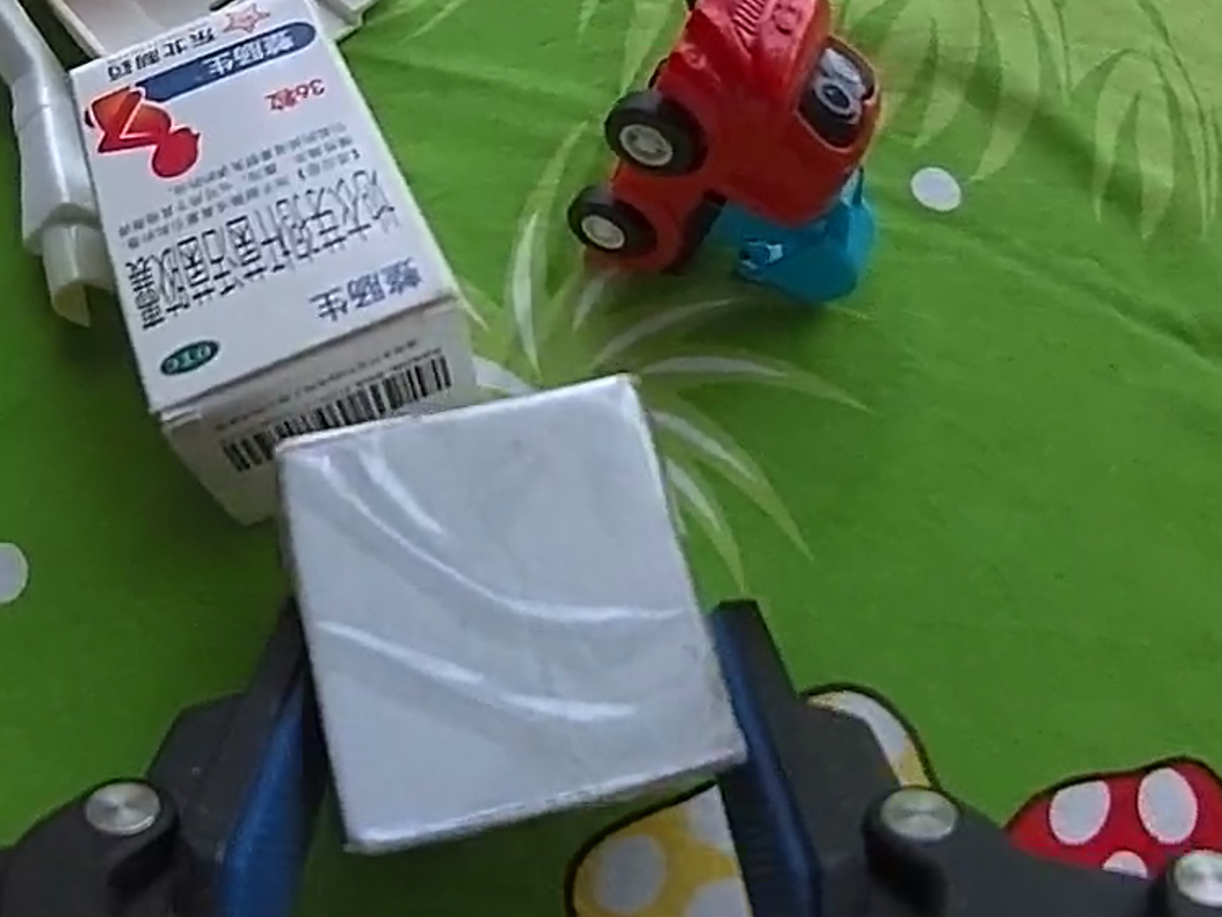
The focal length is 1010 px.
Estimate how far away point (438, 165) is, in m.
0.177
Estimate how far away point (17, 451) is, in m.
0.152
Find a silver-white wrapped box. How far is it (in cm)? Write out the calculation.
Pixel: (502, 607)
Edge pixels: (460, 408), (550, 815)
Size in pixels = sqrt((550 - 460)^2 + (815 - 408)^2) = 417 px
Physical size: about 4.3 cm
Depth = focal length * physical size / size in pixels = 1010 * 4.3 / 417 = 10.4 cm
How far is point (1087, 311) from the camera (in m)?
0.163
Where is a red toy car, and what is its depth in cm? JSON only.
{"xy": [732, 116], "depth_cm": 12.8}
